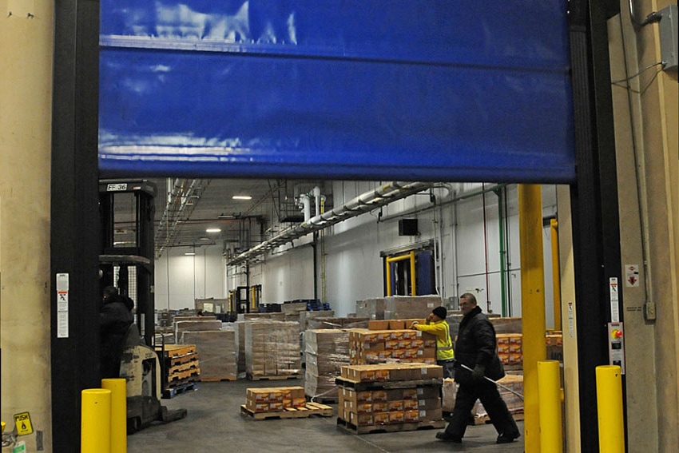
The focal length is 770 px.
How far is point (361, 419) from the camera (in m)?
11.586
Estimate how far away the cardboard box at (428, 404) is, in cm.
1185.5
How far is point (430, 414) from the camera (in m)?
11.863
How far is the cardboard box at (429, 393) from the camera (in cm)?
1182.8
